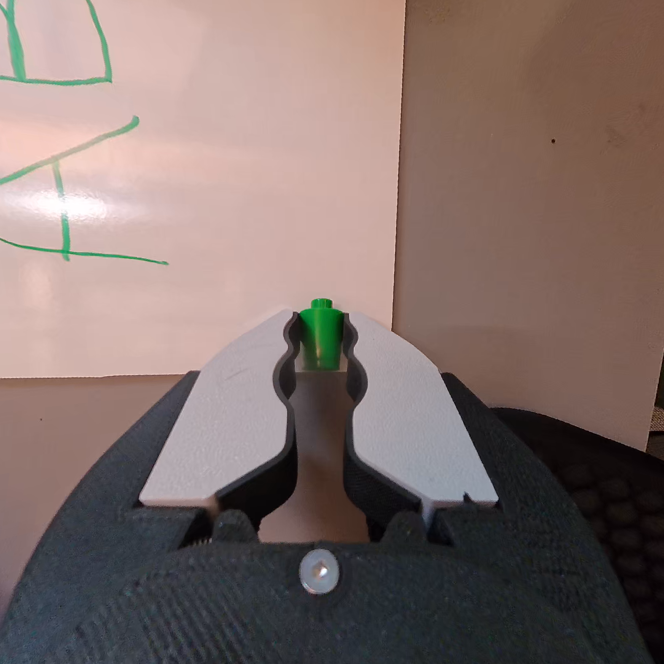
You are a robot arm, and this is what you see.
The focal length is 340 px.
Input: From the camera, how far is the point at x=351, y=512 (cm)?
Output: Approximately 16.5 cm
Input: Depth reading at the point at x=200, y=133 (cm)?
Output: Approximately 13.3 cm
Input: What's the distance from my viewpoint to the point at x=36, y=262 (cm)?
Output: Approximately 13.0 cm
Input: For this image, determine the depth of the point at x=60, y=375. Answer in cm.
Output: Approximately 13.6 cm
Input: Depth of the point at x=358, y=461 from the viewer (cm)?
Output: Approximately 7.0 cm
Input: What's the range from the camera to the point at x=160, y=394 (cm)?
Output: Approximately 14.4 cm
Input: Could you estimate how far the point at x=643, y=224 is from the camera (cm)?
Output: Approximately 16.9 cm
